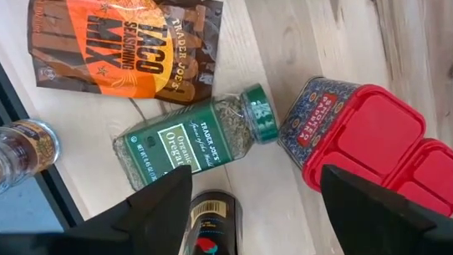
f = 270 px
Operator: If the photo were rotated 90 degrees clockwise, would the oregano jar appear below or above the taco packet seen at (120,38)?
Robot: below
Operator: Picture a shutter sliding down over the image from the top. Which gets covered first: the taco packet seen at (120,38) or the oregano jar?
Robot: the taco packet
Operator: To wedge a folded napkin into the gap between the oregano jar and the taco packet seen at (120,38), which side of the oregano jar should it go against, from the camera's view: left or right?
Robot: left
